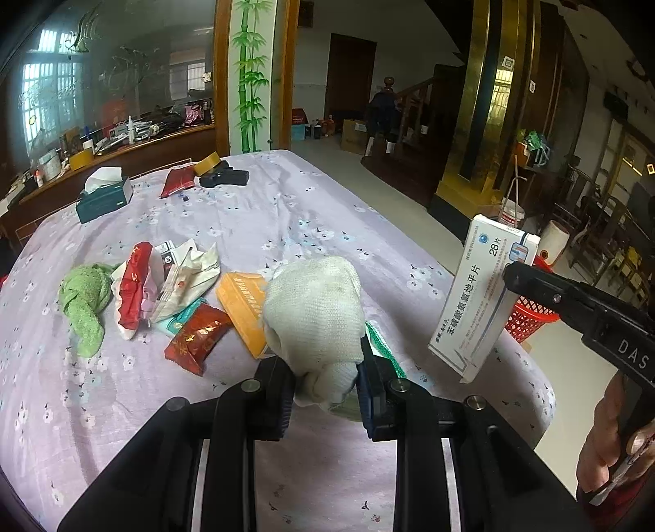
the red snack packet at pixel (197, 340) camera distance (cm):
19.6
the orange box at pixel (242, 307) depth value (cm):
22.1
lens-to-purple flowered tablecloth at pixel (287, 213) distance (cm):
41.4
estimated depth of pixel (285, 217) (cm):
40.4
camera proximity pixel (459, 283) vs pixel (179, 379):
pixel (459, 283)
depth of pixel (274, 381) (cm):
8.1
